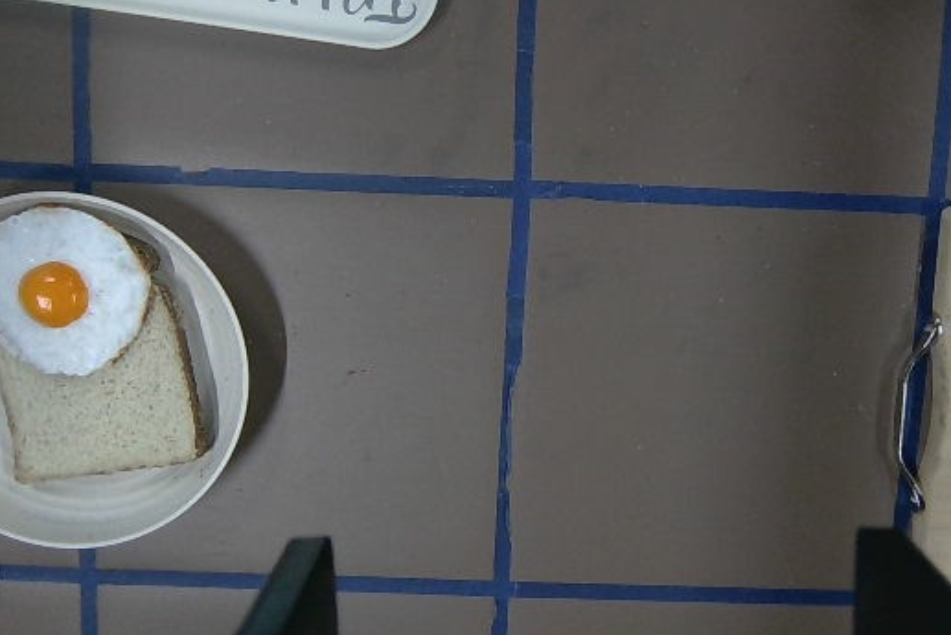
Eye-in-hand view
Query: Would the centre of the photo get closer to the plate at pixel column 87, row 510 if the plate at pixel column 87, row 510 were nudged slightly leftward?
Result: No
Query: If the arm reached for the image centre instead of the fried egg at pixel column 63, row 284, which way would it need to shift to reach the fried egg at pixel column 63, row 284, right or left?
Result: Left
